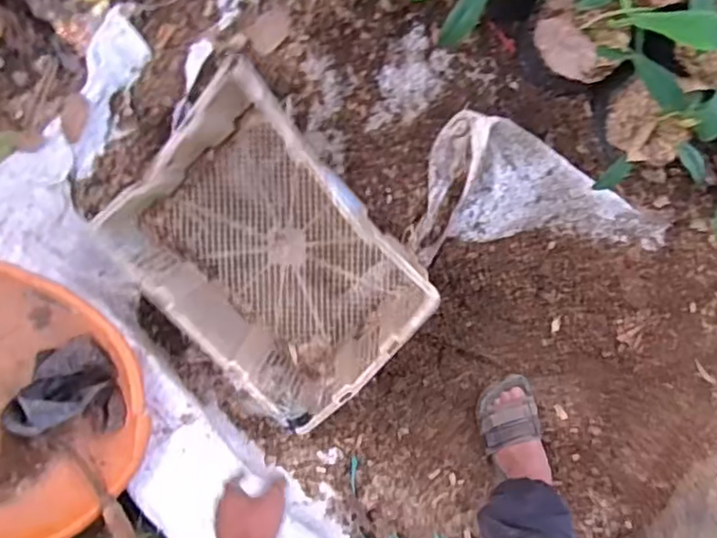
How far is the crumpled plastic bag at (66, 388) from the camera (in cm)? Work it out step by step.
Edge pixels: (3, 412), (112, 412)
Physical size ≈ 17.1 cm
Size in the image = 112 − 3 = 109 px
Focal length ≈ 650 px
Depth = focal length × physical size / size in the image = 650 × 17.1 / 109 = 102.0 cm
